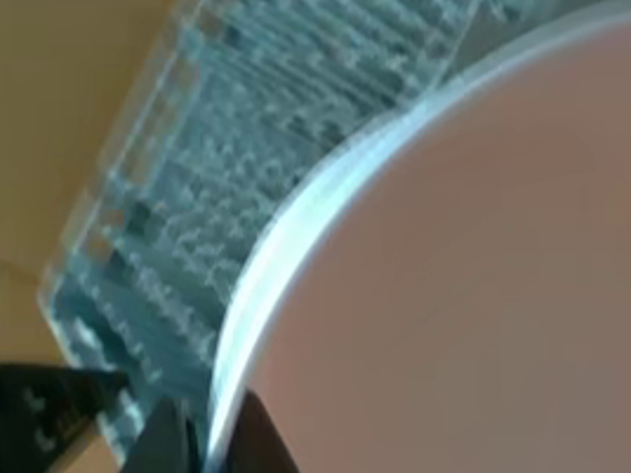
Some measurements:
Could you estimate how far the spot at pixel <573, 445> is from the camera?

13.2 centimeters.

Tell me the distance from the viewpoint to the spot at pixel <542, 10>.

44.6 centimeters.

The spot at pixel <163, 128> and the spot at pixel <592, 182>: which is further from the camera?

My answer is the spot at pixel <163, 128>.

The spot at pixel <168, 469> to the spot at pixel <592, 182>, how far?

It's about 7.8 centimeters.

